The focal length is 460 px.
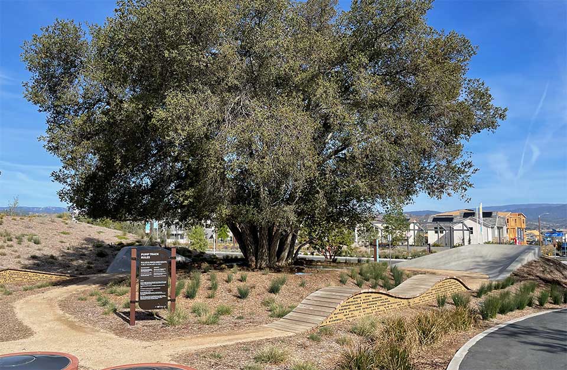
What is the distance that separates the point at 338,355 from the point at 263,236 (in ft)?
34.5

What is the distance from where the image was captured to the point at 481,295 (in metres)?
15.1

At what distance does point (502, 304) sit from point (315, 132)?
8.22m

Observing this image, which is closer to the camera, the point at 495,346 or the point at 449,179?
the point at 495,346

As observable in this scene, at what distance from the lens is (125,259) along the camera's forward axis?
24281 millimetres

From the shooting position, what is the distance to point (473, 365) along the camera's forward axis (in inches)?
292

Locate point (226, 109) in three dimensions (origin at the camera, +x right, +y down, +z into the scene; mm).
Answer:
(-1779, -2369, 14250)

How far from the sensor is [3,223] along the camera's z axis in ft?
102

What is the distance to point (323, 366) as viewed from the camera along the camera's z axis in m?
7.48

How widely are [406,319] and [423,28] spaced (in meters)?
11.2

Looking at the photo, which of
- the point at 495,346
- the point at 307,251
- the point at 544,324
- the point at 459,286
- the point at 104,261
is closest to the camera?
the point at 495,346

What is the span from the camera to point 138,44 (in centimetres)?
1461

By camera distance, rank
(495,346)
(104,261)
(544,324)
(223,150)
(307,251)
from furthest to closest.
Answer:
1. (307,251)
2. (104,261)
3. (223,150)
4. (544,324)
5. (495,346)

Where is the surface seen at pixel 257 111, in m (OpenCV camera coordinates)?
(-0.80, -2.24, 13.88)

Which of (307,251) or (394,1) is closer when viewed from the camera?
(394,1)

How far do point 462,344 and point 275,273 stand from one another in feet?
29.8

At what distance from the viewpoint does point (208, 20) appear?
13.9 metres

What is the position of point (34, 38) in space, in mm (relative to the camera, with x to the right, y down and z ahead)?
(-8871, -5230, 16266)

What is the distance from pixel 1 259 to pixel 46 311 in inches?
499

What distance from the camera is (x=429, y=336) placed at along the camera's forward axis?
889 centimetres

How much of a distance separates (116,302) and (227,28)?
9.29 metres

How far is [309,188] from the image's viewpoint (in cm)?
1666
